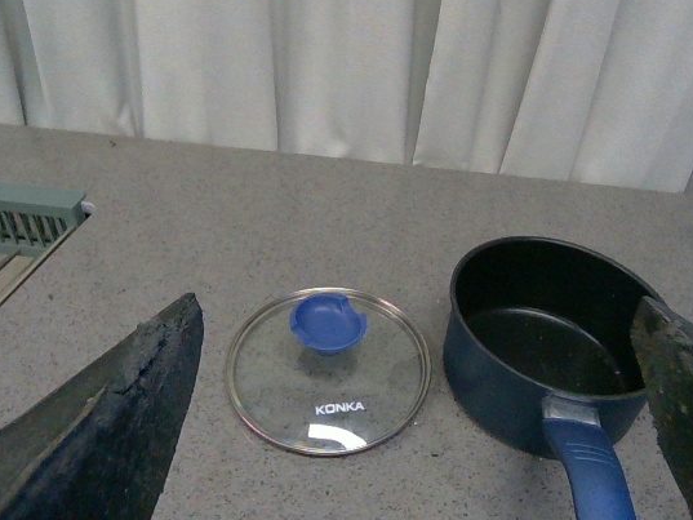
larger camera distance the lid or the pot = the lid
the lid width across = 6.5 inches
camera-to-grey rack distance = 24.5 inches
